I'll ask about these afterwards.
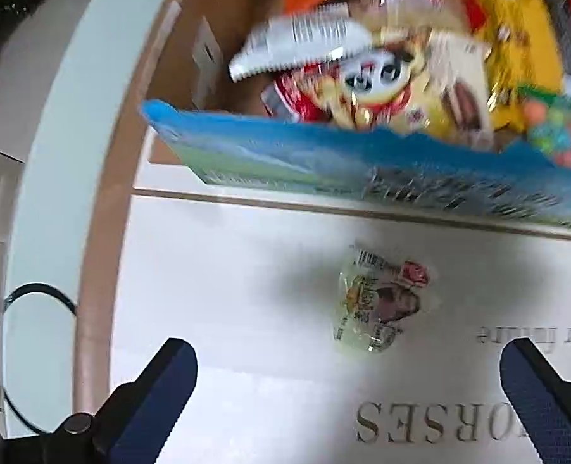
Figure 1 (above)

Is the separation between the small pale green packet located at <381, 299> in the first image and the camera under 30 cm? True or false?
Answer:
true
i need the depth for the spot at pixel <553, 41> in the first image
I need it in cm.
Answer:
Seen from the camera, the spot at pixel <553, 41> in the first image lies at a depth of 21.5 cm.
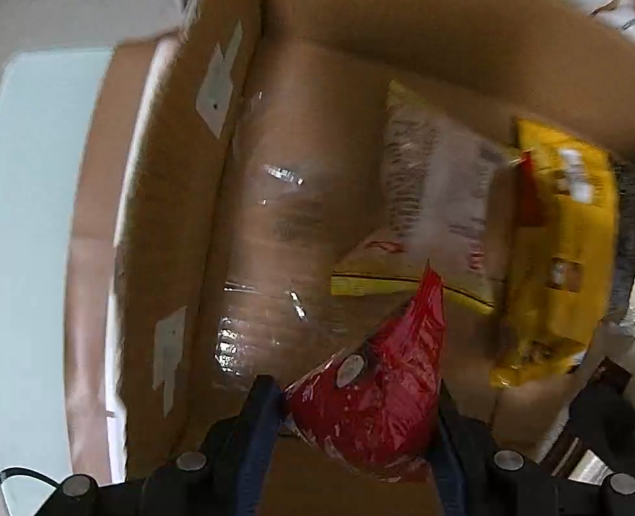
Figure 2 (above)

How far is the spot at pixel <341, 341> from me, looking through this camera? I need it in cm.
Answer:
The spot at pixel <341, 341> is at a depth of 21.9 cm.
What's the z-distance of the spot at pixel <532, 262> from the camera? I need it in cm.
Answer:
The spot at pixel <532, 262> is at a depth of 20.8 cm.
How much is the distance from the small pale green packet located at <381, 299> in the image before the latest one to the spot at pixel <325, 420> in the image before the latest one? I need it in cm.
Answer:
The direct distance between the small pale green packet located at <381, 299> in the image before the latest one and the spot at pixel <325, 420> in the image before the latest one works out to 8.9 cm.
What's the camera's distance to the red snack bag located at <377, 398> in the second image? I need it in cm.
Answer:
In camera coordinates, the red snack bag located at <377, 398> in the second image has a depth of 8.2 cm.
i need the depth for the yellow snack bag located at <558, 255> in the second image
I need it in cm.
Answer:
Seen from the camera, the yellow snack bag located at <558, 255> in the second image lies at a depth of 19.1 cm.
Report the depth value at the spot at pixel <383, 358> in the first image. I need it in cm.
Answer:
The spot at pixel <383, 358> in the first image has a depth from the camera of 22.9 cm.
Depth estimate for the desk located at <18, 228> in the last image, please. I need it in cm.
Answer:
The camera's distance to the desk located at <18, 228> in the last image comes out to 20.8 cm.
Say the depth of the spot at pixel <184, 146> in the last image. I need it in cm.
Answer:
The depth of the spot at pixel <184, 146> in the last image is 14.1 cm.
